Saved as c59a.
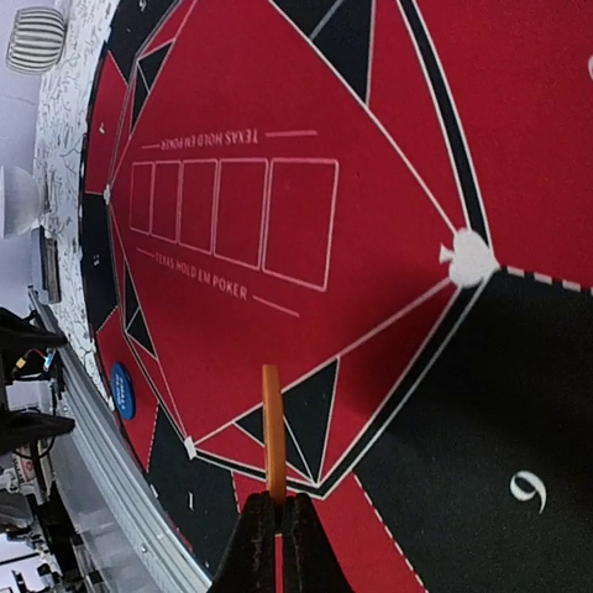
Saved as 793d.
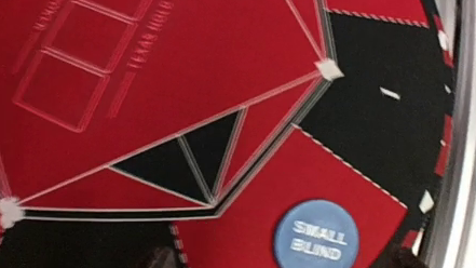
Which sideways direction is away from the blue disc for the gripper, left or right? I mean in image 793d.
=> Left.
